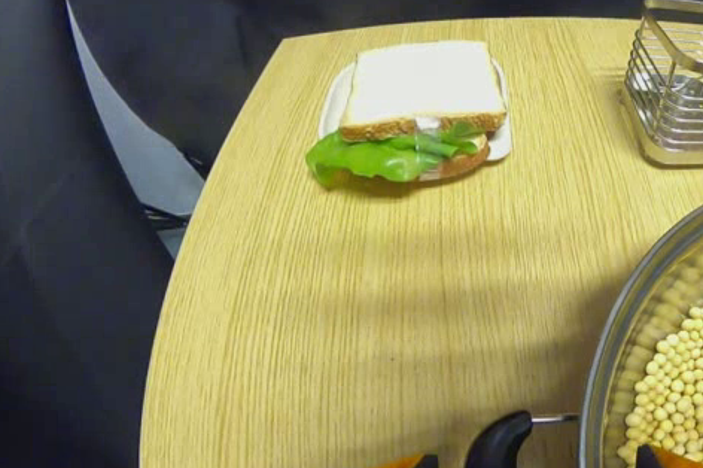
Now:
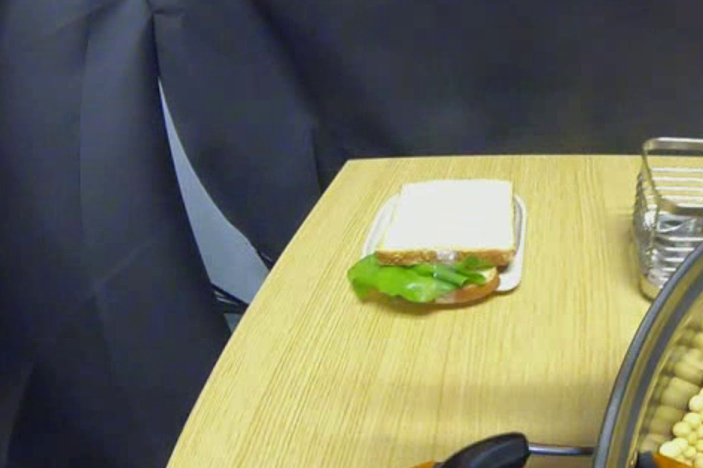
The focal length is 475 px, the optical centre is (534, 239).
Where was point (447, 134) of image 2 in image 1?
[390, 10]
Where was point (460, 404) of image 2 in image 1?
[470, 303]
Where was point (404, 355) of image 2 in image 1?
[389, 249]
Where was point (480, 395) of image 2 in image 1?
[491, 291]
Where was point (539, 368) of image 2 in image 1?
[552, 251]
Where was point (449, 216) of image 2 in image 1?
[421, 81]
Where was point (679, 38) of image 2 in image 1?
out of view
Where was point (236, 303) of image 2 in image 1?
[169, 217]
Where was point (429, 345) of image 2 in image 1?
[417, 233]
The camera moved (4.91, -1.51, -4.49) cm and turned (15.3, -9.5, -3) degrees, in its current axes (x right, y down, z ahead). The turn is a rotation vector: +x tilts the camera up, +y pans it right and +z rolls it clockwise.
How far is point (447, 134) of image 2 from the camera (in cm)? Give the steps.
Match in image 1: (390, 10)
Lens distortion: too large to triangulate
Depth ≈ 65.1 cm
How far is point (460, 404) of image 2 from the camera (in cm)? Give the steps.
Match in image 1: (470, 303)
Lens distortion: too large to triangulate
Depth ≈ 28.1 cm
